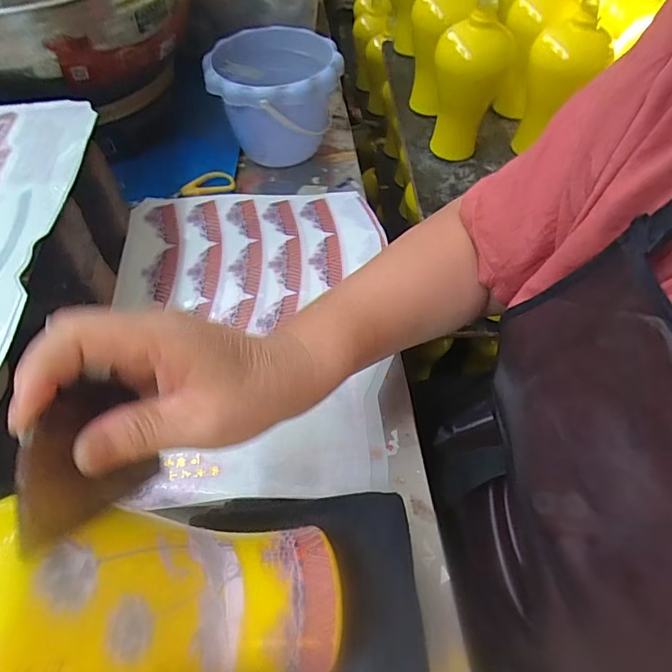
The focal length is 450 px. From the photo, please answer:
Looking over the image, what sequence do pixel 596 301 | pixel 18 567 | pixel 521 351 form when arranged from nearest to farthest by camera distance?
pixel 18 567 → pixel 596 301 → pixel 521 351

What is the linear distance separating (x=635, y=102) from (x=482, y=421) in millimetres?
258

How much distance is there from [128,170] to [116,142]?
3.4 centimetres

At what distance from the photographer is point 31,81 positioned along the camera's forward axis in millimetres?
438

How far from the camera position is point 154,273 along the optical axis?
1.571 ft

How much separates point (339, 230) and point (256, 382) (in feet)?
1.102

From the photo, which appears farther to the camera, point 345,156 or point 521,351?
point 345,156

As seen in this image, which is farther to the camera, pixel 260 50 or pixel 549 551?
pixel 260 50

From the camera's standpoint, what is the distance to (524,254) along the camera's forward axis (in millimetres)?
295

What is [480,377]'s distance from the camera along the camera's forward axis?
545 mm

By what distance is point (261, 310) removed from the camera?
445 mm

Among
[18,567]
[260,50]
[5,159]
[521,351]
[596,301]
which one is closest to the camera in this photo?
[18,567]

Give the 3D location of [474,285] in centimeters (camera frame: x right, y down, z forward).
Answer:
(10.1, -3.7, 33.4)

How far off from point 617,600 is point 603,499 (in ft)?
0.135

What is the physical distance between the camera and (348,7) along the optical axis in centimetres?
211.4

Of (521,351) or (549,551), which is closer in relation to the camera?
(549,551)

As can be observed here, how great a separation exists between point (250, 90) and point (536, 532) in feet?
1.550

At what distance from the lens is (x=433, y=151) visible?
0.752m

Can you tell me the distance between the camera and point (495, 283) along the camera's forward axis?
1.098 ft

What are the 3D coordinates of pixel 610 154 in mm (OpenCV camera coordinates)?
(135, -90, 226)

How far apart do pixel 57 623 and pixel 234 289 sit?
339 millimetres

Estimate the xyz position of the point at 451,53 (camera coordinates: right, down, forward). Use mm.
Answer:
(153, -373, 605)

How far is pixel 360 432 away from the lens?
0.379m
